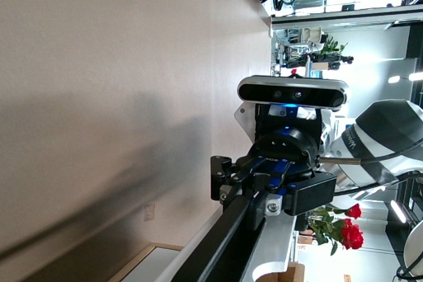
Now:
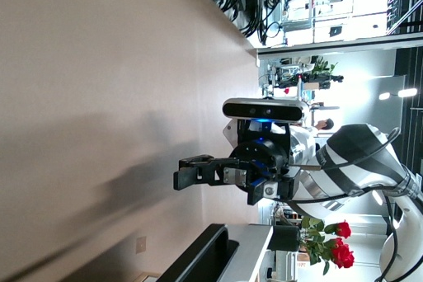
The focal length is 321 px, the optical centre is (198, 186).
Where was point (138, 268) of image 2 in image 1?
[146, 237]
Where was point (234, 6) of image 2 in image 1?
out of view
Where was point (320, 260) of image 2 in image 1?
[327, 240]
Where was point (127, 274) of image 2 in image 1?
[135, 243]
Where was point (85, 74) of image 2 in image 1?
[94, 16]
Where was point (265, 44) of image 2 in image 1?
[279, 12]
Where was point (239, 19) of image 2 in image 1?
out of view
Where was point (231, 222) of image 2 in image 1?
hidden
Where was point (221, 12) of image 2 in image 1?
out of view
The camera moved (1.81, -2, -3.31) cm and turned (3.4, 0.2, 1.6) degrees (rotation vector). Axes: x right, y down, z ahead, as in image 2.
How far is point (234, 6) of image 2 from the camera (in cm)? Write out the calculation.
In image 1: out of view, so can't triangulate
Depth by eye ≈ 93.1 cm
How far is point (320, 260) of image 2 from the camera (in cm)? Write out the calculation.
In image 1: (327, 240)
Lens distortion: small
Without the rotation = (327, 240) rotated by (-3.4, -0.2, -1.6) degrees = (329, 256)
Disparity in x = 329 − 320 = 9 px, too small to triangulate
Depth by eye ≈ 116.2 cm
